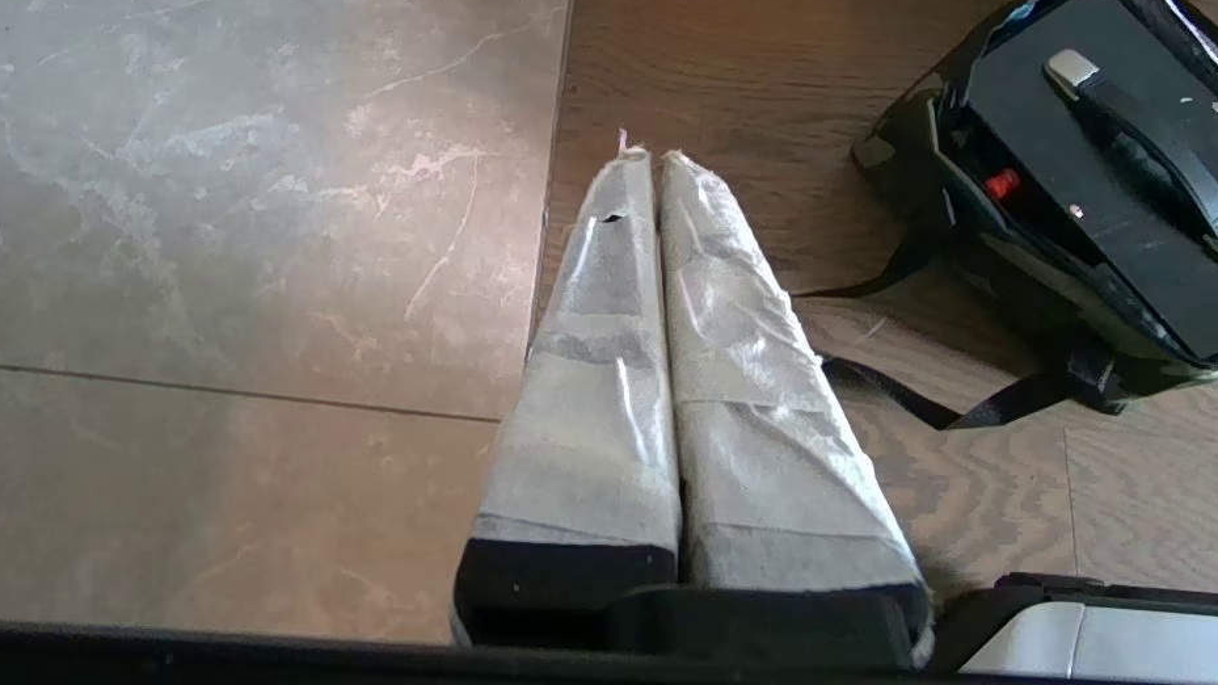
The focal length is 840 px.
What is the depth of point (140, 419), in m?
0.654
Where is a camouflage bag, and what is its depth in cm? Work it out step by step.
Position in the image: (1116, 358)
Endpoints: (911, 86), (1206, 381)
Size in pixels = √((1206 - 911)² + (381 - 86)²) = 417 px
Physical size ≈ 27.5 cm
Depth = focal length × physical size / size in pixels = 840 × 27.5 / 417 = 55.4 cm
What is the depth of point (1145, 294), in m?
0.561
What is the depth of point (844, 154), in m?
0.752
